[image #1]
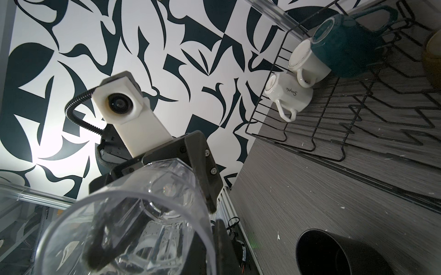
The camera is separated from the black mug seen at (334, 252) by 11 inches.
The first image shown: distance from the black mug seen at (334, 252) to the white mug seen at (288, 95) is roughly 13 inches
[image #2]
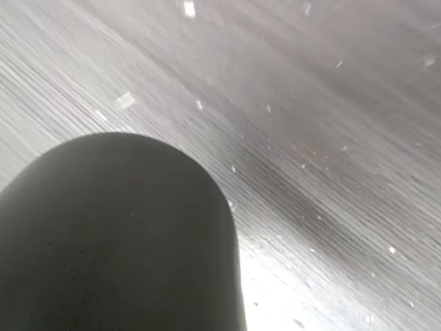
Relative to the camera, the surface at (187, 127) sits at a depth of 9 inches.
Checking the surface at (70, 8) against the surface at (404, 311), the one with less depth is the surface at (404, 311).
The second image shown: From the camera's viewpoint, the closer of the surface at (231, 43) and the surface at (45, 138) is the surface at (231, 43).
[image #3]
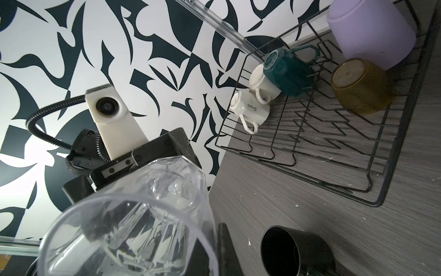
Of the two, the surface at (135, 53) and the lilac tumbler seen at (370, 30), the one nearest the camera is the lilac tumbler seen at (370, 30).
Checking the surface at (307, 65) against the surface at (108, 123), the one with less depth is the surface at (108, 123).
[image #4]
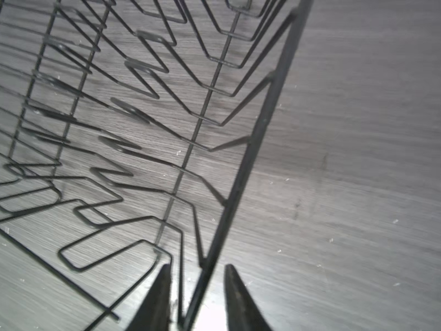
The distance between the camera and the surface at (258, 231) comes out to 7 inches.
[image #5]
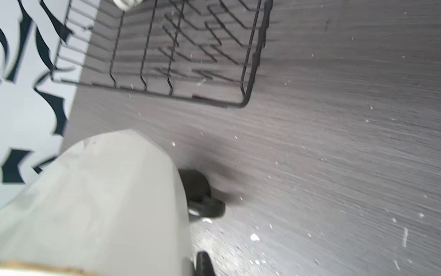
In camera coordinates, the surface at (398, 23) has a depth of 11 inches.
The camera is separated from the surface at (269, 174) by 13 inches.
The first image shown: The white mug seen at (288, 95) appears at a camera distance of 16 inches.
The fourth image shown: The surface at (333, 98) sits 7 inches from the camera.
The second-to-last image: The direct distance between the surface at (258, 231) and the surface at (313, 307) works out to 3 inches.
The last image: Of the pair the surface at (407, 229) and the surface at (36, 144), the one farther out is the surface at (36, 144).
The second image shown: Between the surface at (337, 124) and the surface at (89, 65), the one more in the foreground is the surface at (337, 124).
